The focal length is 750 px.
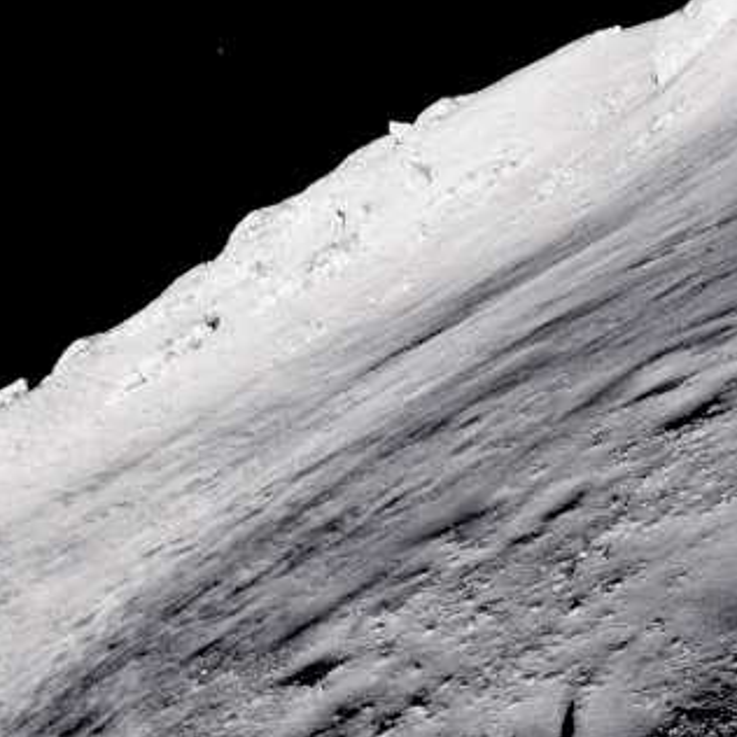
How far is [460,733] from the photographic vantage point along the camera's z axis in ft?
12.4

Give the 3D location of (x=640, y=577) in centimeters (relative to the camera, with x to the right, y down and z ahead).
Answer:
(157, 120, 422)

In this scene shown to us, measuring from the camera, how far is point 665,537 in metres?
4.49

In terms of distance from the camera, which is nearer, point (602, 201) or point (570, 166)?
point (602, 201)

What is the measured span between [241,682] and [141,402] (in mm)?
63918

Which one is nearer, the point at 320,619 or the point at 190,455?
the point at 320,619

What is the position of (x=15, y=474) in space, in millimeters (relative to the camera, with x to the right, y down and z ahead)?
(-30460, 9232, 65032)

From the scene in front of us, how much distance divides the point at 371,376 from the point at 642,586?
81.0 feet

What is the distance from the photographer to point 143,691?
8.39 metres

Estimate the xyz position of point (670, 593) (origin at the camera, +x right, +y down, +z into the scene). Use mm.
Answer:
(1607, 1195, 3884)

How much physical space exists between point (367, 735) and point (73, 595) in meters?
28.8

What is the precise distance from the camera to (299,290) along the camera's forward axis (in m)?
68.6

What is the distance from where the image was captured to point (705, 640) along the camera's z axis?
132 inches

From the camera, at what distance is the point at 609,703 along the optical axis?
3325 mm

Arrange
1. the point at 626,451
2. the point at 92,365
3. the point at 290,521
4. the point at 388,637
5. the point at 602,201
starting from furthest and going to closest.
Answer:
the point at 92,365 > the point at 602,201 > the point at 290,521 > the point at 626,451 > the point at 388,637

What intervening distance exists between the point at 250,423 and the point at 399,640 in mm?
36019

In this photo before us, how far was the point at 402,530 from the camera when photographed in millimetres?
7942

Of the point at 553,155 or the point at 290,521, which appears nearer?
the point at 290,521

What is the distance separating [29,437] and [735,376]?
73081 millimetres

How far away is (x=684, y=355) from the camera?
25.0ft

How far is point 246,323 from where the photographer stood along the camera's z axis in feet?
230

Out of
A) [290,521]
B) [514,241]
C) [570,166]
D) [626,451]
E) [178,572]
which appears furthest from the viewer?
[570,166]

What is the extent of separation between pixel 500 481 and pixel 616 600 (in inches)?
126
